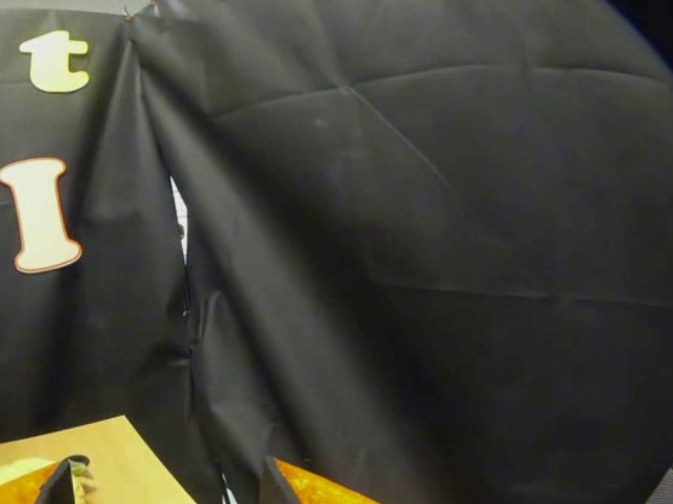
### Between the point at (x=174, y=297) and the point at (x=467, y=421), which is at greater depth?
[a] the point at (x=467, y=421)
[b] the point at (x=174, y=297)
[b] the point at (x=174, y=297)

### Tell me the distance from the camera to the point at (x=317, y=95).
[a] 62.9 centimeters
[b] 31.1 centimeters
[a] 62.9 centimeters

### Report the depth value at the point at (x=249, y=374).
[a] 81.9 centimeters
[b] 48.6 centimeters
[a] 81.9 centimeters

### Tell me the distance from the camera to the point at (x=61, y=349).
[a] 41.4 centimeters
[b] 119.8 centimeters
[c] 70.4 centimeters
[c] 70.4 centimeters

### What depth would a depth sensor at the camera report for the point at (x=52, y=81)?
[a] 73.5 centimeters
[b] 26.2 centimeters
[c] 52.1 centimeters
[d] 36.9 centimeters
[a] 73.5 centimeters

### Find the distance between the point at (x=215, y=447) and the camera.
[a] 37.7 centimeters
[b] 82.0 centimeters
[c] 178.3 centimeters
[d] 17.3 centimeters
[b] 82.0 centimeters

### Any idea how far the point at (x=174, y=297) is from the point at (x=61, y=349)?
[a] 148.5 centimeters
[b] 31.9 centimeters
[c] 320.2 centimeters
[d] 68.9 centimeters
[b] 31.9 centimeters

